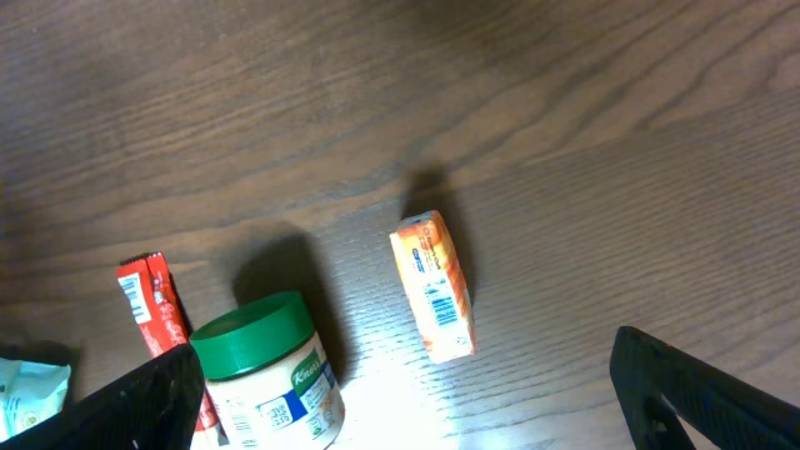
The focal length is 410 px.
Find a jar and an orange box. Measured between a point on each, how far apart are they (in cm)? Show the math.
Jar: at (270, 381), depth ≈ 20.9 cm
Orange box: at (426, 258), depth ≈ 20.6 cm
Offset across the image ≈ 10.3 cm
Depth offset = 20.9 - 20.6 = 0.3 cm
Total distance = √(offset across the image² + depth offset²) = √(10.3² + 0.3²) = 10.3 cm
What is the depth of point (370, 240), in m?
0.26
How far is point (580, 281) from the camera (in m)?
0.26
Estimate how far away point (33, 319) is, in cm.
28.3
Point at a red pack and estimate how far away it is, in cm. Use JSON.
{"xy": [143, 273], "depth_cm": 26.9}
